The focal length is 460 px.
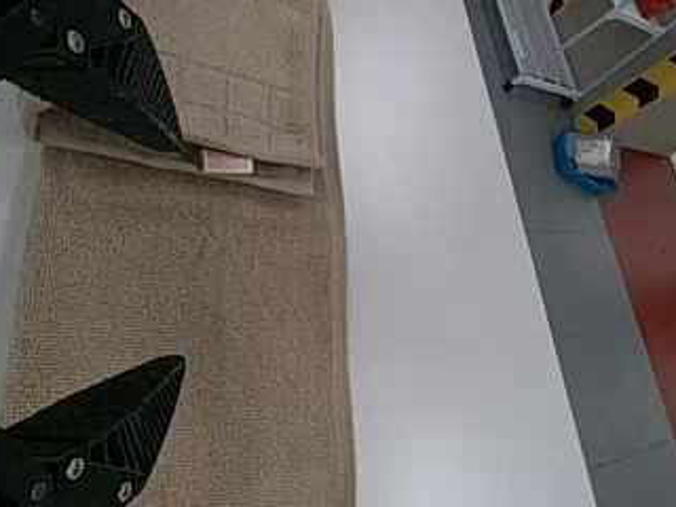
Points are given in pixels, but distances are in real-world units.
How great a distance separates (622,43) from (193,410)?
2288mm

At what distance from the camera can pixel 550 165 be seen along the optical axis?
1.89m

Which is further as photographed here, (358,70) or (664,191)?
(664,191)

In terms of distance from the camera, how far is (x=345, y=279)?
289 mm

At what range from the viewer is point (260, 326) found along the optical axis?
0.849 ft

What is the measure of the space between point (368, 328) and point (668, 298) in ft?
7.42

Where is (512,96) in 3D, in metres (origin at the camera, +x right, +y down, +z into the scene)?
(0.750, -0.679, 1.933)

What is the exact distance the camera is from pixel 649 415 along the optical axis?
5.474ft

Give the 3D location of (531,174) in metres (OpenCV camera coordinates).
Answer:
(0.779, -0.320, 1.810)

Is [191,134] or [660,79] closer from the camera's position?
[191,134]

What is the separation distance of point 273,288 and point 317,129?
0.12 m

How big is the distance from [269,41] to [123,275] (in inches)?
7.36

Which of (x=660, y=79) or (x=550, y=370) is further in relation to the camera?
(x=660, y=79)

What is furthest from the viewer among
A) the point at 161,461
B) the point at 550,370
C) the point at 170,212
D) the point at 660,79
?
the point at 660,79

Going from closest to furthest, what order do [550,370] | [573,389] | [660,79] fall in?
[550,370] < [573,389] < [660,79]

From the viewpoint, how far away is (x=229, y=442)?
23.3 cm

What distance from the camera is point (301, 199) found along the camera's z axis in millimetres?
292

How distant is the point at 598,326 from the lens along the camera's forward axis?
66.78 inches

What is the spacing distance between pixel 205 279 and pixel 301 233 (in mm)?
64

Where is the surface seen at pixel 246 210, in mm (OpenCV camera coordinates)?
(-54, -26, 275)

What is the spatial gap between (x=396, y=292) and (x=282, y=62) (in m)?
0.18

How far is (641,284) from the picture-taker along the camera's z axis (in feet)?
6.32

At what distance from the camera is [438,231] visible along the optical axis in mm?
359
